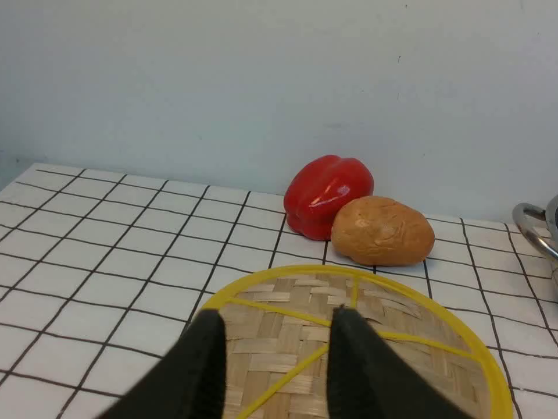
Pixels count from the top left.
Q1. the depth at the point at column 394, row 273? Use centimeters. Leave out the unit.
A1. 47.3

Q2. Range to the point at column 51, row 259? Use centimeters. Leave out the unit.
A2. 43.3

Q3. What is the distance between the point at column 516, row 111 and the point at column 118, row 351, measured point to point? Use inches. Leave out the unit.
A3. 17.1

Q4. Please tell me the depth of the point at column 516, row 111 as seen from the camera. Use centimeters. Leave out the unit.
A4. 53.2

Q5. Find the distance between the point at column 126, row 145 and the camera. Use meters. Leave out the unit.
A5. 0.576

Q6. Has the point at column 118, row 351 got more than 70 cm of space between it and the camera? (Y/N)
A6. N

